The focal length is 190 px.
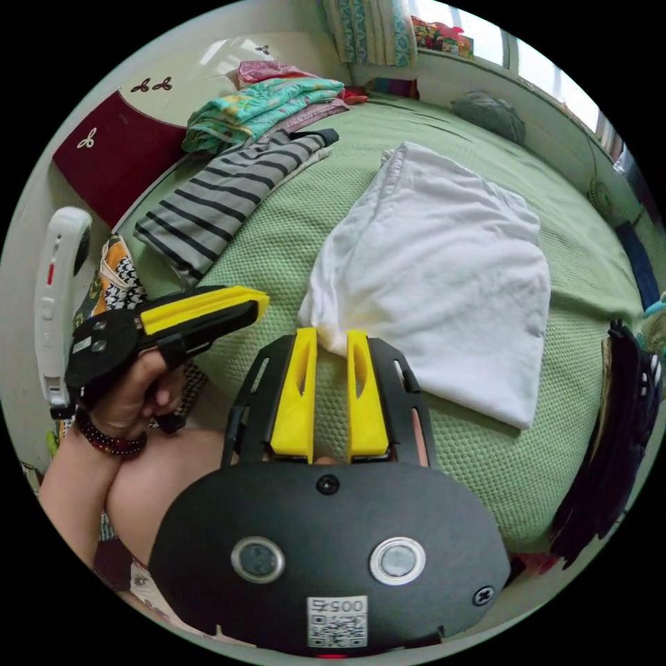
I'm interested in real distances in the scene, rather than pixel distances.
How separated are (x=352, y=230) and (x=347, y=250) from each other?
0.031m

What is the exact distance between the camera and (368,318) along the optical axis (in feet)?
0.582

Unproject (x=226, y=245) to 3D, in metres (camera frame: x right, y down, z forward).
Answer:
(-0.166, -0.142, 0.260)

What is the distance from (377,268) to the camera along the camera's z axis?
185 mm

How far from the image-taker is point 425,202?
0.205 m

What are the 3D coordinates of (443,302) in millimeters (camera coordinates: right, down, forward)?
(111, -33, 175)

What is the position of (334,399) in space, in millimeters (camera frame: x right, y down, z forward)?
(2, 64, 188)

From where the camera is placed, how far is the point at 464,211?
20.0 centimetres

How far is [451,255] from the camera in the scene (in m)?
0.184

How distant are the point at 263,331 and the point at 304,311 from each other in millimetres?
67

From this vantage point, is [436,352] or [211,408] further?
[211,408]

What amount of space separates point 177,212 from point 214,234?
133 millimetres

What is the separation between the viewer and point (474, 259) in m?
0.179

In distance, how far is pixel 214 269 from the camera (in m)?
0.260

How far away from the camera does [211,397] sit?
708 millimetres

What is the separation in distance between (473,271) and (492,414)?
15.2cm

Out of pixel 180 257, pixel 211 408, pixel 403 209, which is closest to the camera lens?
pixel 403 209

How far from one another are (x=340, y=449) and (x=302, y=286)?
184 mm

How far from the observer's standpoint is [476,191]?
203 millimetres

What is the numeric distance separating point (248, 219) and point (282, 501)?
0.355 metres

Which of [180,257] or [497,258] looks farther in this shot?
[180,257]

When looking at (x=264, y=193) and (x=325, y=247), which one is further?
(x=264, y=193)

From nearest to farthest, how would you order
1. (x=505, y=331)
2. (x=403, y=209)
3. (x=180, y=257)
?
(x=505, y=331)
(x=403, y=209)
(x=180, y=257)
